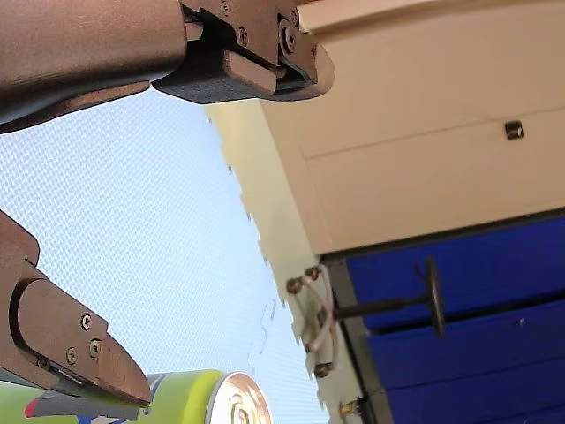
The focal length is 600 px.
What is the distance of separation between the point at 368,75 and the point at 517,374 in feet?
6.169

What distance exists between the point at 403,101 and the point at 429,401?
1808mm

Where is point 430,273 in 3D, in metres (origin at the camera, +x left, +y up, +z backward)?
(-0.746, -0.123, -2.244)

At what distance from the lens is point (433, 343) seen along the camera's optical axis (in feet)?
9.782

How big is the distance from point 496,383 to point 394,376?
63.0 cm

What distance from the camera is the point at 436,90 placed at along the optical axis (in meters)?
2.290

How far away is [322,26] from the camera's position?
2292 millimetres

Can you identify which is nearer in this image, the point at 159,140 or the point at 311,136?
the point at 159,140

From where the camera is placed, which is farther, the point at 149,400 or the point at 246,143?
the point at 246,143

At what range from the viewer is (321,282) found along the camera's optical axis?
103.45 inches

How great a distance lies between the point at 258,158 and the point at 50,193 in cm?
213.0

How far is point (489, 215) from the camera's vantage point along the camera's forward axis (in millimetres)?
2495

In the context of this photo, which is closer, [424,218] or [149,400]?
[149,400]

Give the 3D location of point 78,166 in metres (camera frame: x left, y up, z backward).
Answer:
(0.111, 0.051, -0.393)

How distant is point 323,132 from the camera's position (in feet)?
8.321

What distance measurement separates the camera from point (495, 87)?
7.203 ft

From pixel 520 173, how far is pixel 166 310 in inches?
91.22

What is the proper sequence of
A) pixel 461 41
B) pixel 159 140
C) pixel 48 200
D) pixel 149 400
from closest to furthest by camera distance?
pixel 149 400
pixel 48 200
pixel 159 140
pixel 461 41

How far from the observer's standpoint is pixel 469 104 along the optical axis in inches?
89.49

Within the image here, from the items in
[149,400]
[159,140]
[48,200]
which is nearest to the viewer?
[149,400]

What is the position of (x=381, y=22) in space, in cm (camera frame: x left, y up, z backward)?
(-57.4, 88.9, -221.0)

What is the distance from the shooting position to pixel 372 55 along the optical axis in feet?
7.541

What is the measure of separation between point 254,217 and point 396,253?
805mm
